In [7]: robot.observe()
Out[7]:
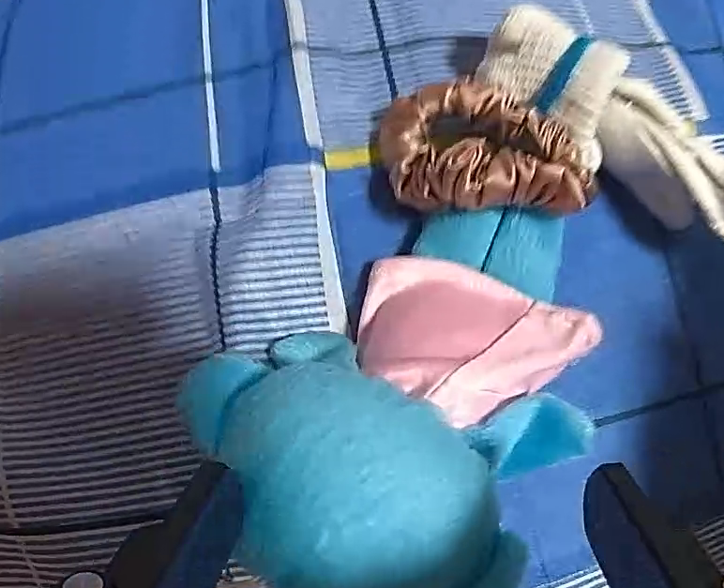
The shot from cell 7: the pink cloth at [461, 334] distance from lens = 6 inches
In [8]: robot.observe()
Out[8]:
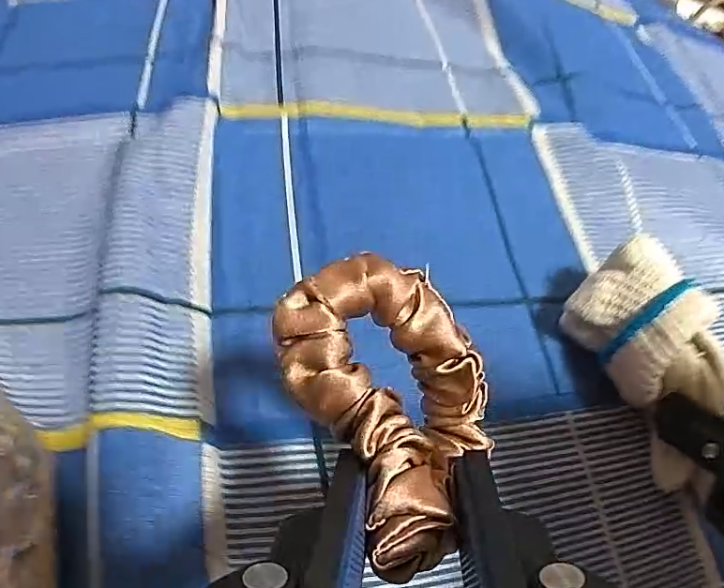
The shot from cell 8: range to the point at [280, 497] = 7 inches
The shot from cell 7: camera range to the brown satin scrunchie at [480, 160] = 7 inches
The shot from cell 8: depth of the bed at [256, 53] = 12 inches
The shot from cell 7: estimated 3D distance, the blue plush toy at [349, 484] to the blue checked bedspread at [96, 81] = 8 inches
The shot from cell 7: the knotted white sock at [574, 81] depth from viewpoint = 7 inches
